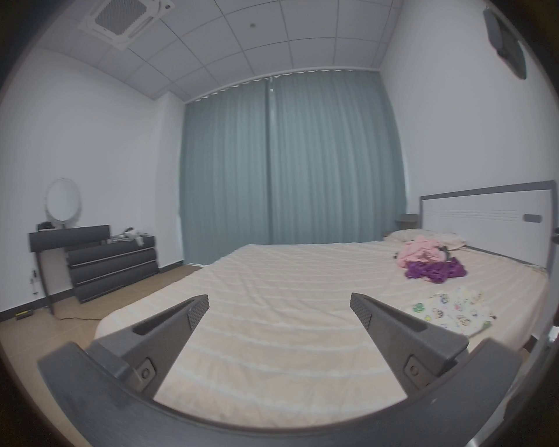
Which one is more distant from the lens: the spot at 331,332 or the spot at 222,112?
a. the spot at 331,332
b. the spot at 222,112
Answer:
b
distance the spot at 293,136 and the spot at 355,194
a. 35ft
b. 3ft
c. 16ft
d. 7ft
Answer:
b
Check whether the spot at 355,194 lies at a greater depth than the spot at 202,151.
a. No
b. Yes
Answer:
a
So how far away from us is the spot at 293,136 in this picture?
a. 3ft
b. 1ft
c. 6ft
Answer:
c
